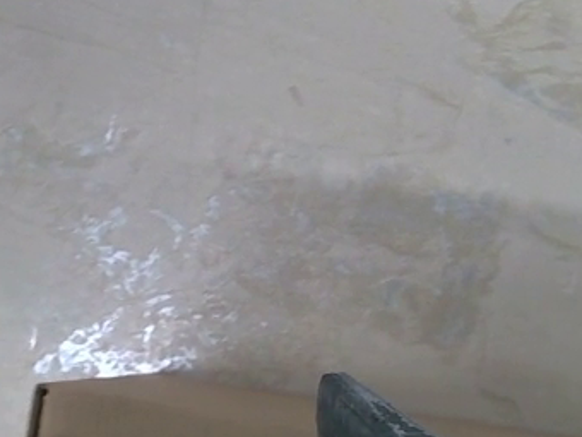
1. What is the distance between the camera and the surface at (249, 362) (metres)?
0.354
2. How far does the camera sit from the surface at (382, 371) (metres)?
0.357
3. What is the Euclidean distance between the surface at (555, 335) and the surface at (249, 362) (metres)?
0.144
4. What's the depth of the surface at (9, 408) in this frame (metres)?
0.345
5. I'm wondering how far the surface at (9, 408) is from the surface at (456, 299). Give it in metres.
0.225
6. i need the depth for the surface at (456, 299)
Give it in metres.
0.364
